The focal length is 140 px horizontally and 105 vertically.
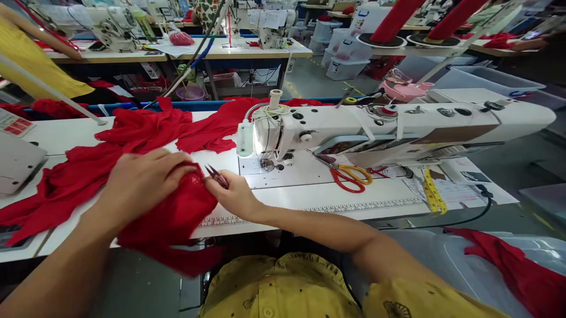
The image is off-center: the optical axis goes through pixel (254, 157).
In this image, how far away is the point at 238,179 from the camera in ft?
0.774

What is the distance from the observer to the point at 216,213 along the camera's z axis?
319 mm

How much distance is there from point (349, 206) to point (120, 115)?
0.711m

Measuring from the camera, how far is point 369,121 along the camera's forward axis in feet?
0.722

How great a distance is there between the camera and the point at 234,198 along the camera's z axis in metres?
0.214

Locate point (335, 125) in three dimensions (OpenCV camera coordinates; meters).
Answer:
(0.124, -0.066, 0.213)

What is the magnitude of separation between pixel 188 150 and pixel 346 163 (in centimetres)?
47.4

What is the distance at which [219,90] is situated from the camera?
1.569m

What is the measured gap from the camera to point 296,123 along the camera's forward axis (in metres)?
0.207

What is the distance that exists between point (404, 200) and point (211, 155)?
54.3 centimetres

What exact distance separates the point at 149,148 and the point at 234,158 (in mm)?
259

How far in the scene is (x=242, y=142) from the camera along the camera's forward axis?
221 millimetres

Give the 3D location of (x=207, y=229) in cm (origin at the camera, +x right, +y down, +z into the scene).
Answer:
(-9.9, 20.2, 29.5)

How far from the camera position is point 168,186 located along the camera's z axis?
19.0 cm

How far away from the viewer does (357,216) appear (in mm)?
319

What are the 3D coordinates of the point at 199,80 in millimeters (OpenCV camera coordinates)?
(-852, -1602, 2168)

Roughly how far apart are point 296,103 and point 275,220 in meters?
0.474

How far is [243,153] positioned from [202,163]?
0.231m

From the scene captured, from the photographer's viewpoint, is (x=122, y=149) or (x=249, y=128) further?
(x=122, y=149)
